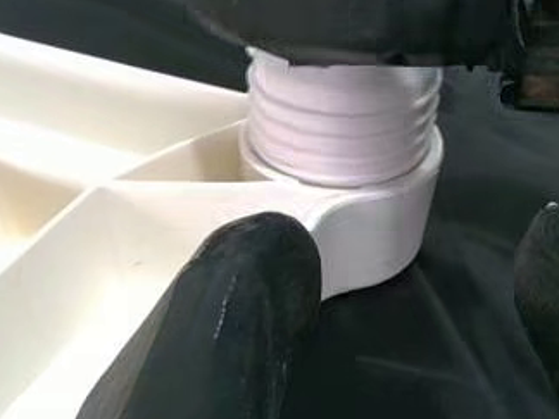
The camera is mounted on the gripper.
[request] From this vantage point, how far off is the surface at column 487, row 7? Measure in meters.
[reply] About 0.116 meters
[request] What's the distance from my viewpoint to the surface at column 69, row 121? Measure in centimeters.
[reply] About 20.2 centimeters
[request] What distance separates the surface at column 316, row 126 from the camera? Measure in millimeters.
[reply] About 159 millimeters
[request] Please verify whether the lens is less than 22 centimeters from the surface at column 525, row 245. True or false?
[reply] True
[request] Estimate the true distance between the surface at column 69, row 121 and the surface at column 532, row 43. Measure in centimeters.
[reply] About 13.0 centimeters
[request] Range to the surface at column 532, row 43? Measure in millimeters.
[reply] About 122 millimeters
